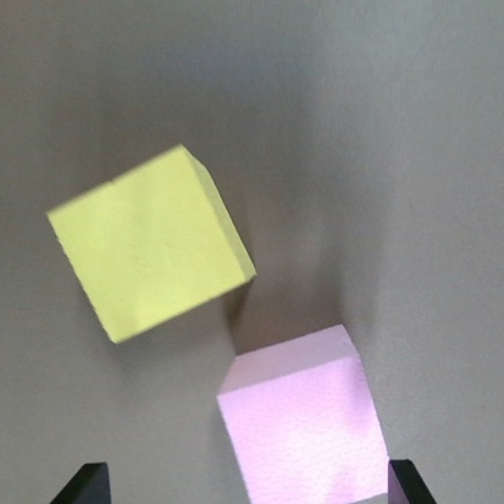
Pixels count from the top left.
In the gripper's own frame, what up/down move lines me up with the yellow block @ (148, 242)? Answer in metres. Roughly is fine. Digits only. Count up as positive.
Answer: 0.08
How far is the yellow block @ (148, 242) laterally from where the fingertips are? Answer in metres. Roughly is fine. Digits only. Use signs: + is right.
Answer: -0.04
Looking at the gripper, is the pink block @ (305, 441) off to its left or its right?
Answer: right
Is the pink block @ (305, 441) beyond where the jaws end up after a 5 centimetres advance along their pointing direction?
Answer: no
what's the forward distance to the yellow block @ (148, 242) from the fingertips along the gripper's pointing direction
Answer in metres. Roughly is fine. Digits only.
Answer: 0.03
